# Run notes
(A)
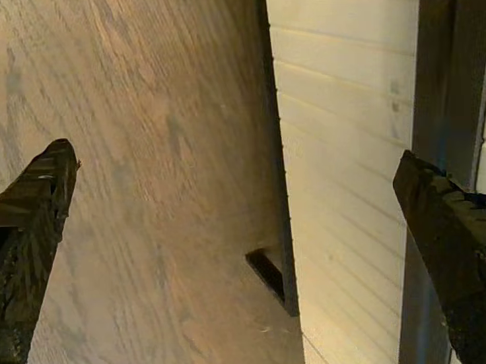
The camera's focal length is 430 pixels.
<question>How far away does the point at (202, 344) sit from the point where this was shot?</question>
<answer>526 millimetres</answer>
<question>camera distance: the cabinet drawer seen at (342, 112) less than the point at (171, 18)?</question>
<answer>Yes</answer>
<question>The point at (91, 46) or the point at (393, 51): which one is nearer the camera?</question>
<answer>The point at (393, 51)</answer>
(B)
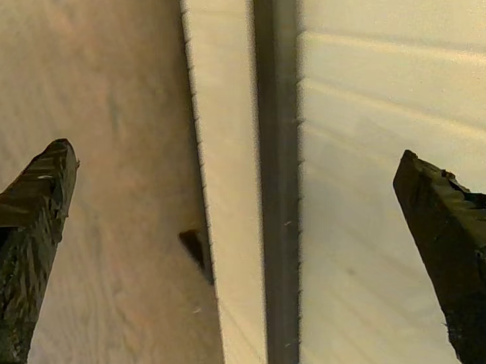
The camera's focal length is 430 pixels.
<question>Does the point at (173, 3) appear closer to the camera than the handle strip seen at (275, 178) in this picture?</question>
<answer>No</answer>
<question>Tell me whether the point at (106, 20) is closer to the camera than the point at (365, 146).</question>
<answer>No</answer>
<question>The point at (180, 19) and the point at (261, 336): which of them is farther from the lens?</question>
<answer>The point at (180, 19)</answer>
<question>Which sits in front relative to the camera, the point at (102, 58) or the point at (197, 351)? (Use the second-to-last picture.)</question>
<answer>The point at (102, 58)</answer>
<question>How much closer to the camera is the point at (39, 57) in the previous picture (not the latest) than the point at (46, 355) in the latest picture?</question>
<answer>180 millimetres</answer>
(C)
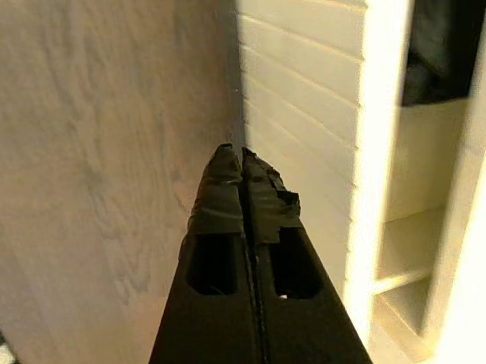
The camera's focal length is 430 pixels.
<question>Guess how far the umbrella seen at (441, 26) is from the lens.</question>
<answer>248 millimetres</answer>
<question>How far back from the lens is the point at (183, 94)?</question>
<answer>610 millimetres</answer>
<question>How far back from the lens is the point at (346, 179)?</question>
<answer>222 millimetres</answer>
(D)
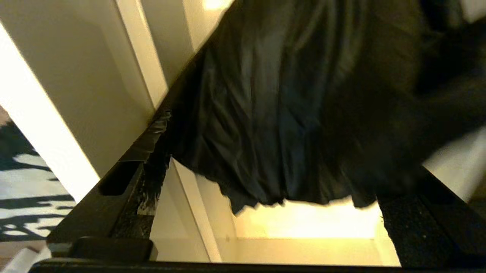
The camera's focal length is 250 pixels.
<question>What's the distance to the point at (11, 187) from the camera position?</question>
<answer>691 millimetres</answer>
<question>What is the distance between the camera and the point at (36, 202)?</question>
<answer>748 millimetres</answer>
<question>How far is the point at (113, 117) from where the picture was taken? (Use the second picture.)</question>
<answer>446 millimetres</answer>
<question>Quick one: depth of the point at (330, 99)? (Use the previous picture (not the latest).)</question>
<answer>218 millimetres</answer>
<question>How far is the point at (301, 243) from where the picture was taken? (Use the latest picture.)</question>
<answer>303 millimetres</answer>
